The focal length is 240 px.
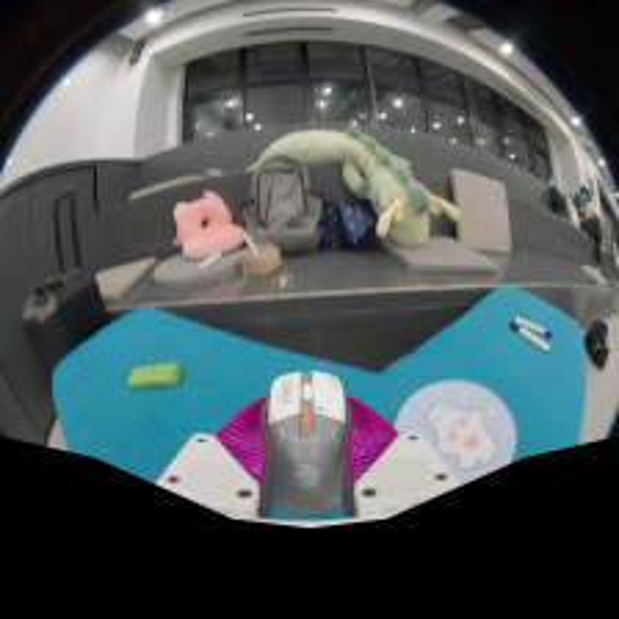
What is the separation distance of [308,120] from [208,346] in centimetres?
257.8

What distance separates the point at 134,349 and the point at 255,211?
2.385 feet

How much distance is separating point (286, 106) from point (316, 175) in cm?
181.2

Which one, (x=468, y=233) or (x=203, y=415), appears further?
(x=468, y=233)

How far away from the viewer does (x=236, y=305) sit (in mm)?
663

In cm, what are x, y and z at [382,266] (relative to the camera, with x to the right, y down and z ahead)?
(26.6, -15.4, 85.0)

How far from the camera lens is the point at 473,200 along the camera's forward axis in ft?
3.326

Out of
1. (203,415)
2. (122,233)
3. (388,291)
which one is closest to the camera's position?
(203,415)

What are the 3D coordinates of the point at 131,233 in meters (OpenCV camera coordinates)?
(-1.002, -0.421, 1.026)

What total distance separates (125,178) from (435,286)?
1938 mm

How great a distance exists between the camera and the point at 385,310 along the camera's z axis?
2.286 feet

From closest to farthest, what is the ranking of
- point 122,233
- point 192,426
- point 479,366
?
point 192,426 < point 479,366 < point 122,233

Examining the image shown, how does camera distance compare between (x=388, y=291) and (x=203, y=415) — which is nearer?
(x=203, y=415)

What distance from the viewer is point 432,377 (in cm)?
35.8

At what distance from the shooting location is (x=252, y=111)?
1890 mm

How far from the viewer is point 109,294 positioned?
0.686m

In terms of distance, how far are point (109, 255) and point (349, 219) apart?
4.556 ft

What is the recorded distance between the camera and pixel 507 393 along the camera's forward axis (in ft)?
0.927

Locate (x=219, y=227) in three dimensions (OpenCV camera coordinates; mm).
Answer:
(-412, -369, 1011)

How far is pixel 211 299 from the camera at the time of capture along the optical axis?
0.670 meters

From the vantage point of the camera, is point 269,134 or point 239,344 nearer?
point 239,344

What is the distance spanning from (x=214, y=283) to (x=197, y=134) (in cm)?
230.9

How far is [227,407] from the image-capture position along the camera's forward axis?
32.4cm
